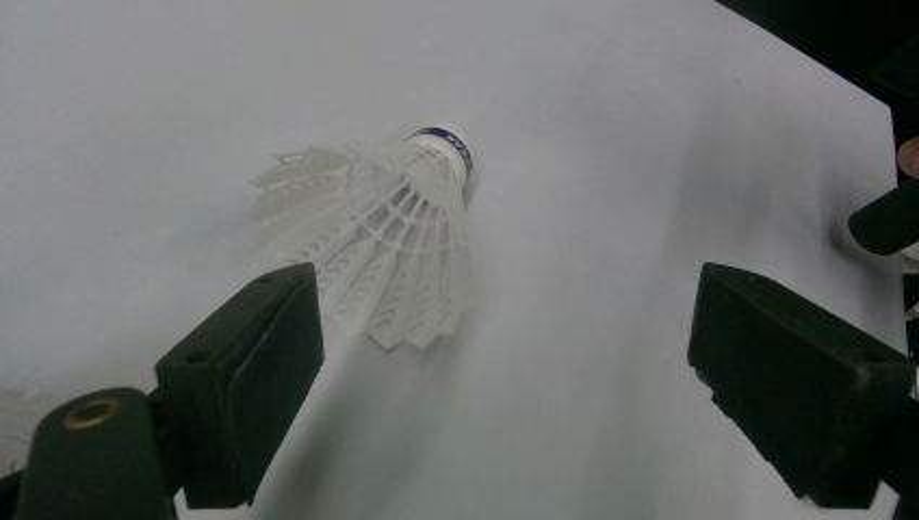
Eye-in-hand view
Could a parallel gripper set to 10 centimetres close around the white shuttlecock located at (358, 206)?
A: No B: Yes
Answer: B
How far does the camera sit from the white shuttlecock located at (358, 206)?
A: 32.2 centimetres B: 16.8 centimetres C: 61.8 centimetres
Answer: B
